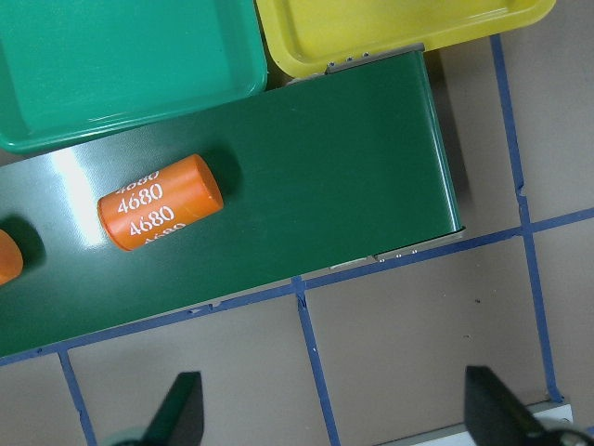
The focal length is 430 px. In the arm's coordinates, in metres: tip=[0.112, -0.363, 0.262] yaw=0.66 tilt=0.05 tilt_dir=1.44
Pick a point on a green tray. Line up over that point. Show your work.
Green tray: at (329, 164)
Going straight down, the gripper lands at: (305, 276)
Gap right in the image ~ 0.021 m
Gap up in the image ~ 0.090 m
Image right, in the arm's axes = (cos(yaw), sin(yaw)) = (cos(0.66), sin(0.66)) = (0.790, 0.613)
Image up, in the arm's axes = (-sin(yaw), cos(yaw)) = (-0.613, 0.790)
Move = gap right * image right + gap up * image up = 0.021 * (0.790, 0.613) + 0.090 * (-0.613, 0.790) = (-0.039, 0.084) m
Target = tip + move = (0.112, -0.363) + (-0.039, 0.084) = (0.073, -0.279) m
Distance to move = sqrt((-0.039)**2 + 0.084**2) = 0.093 m
Lined up before moving (within 0.02 m)? 0.093 >= 0.02, so no
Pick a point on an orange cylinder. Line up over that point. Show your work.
Orange cylinder: at (141, 213)
Going straight down, the gripper lands at: (305, 276)
Gap right in the image ~ -0.121 m
Gap up in the image ~ 0.056 m
Image right, in the arm's axes = (cos(yaw), sin(yaw)) = (cos(0.66), sin(0.66)) = (0.790, 0.613)
Image up, in the arm's axes = (-sin(yaw), cos(yaw)) = (-0.613, 0.790)
Move = gap right * image right + gap up * image up = -0.121 * (0.790, 0.613) + 0.056 * (-0.613, 0.790) = (-0.130, -0.030) m
Target = tip + move = (0.112, -0.363) + (-0.130, -0.030) = (-0.018, -0.393) m
Distance to move = sqrt((-0.130)**2 + (-0.030)**2) = 0.133 m
Lined up before moving (within 0.02 m)? 0.133 >= 0.02, so no
